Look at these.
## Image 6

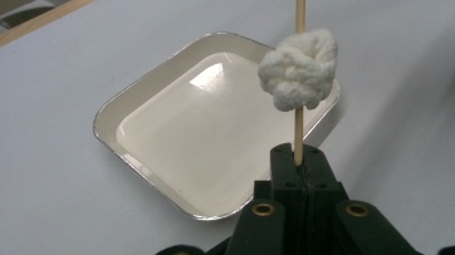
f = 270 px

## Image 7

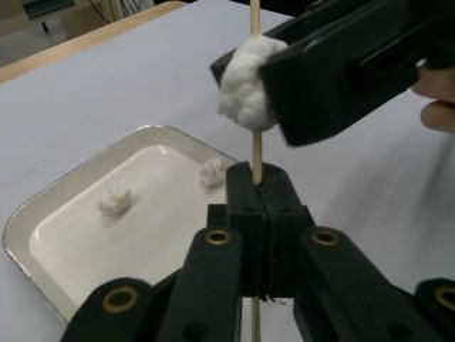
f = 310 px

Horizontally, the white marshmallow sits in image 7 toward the left.
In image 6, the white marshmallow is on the right.
